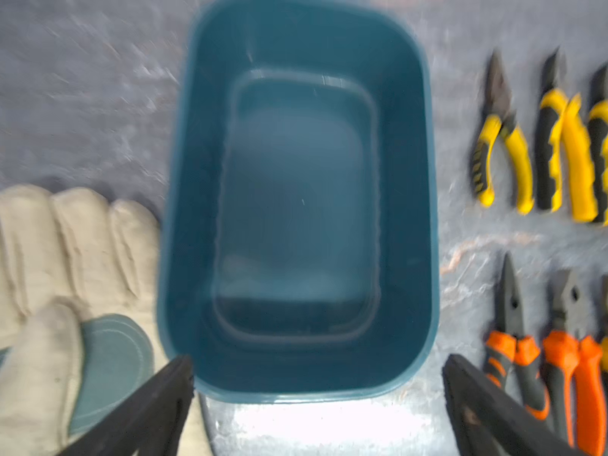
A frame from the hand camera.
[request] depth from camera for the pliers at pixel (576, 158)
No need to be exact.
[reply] Somewhere near 10 in.
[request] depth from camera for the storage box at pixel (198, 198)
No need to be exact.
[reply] Somewhere near 7 in.
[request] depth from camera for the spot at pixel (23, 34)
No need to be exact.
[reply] Somewhere near 9 in.
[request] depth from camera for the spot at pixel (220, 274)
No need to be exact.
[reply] Somewhere near 8 in.
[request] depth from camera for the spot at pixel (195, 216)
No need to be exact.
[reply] Somewhere near 7 in.
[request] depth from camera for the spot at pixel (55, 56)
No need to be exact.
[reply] Somewhere near 9 in.
